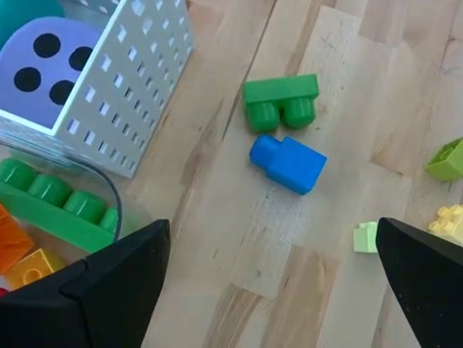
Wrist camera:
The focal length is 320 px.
- is the blue brick near (286,163) down or up from the green brick near (281,99) in the photo? one word answer
- down
- Would the blue brick near (286,163) be narrow enough to fit between fingers spread 2 cm apart? True or false?
- false
